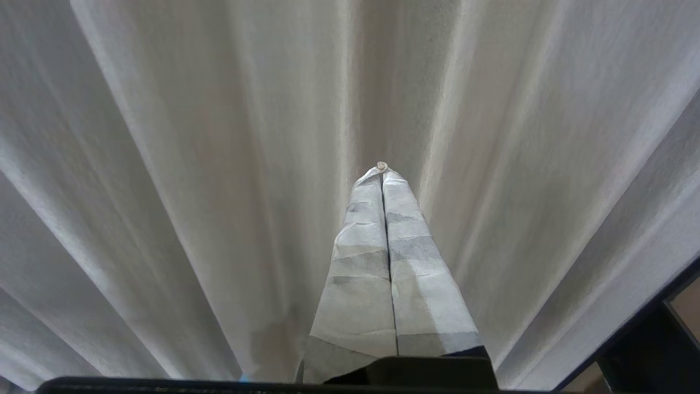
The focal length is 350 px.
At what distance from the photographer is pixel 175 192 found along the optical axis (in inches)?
15.13

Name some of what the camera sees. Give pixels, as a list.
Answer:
- curtains (191, 164)
